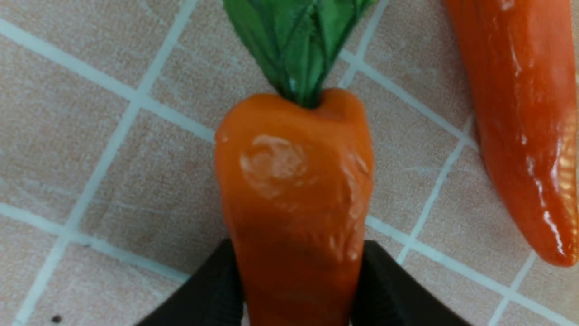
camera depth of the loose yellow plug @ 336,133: No loose yellow plug in view.
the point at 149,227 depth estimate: 4 inches.
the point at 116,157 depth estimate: 4 inches.
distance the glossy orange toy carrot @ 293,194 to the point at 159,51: 2 inches.
